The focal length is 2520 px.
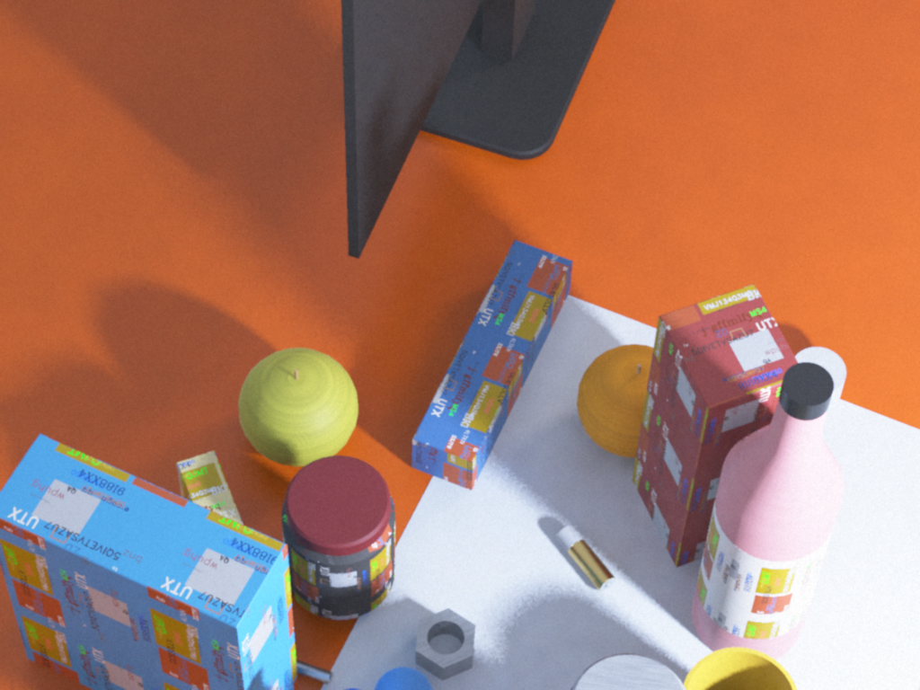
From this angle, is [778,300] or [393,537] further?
[778,300]

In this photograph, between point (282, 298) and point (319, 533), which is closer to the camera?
point (319, 533)

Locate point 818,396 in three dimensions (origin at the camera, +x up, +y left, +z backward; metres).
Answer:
(-0.030, -0.208, -1.457)

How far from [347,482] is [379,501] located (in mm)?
25

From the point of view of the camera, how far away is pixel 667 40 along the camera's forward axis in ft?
6.511

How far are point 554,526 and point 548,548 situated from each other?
18mm

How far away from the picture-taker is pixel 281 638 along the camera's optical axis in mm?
1585

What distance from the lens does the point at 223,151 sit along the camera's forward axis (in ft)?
6.290

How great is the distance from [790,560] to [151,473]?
0.468 metres

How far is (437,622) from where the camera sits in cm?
168.5

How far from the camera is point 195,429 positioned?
1.785 metres

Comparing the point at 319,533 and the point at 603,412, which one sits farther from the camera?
the point at 603,412

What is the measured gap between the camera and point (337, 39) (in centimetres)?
197.8

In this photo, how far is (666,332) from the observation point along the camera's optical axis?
5.206 ft

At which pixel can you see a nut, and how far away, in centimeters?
[450, 627], 169.3 centimeters

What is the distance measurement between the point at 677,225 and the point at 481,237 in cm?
14.8

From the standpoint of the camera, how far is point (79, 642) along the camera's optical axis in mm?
1617

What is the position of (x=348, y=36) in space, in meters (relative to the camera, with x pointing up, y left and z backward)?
(0.193, 0.070, -1.574)
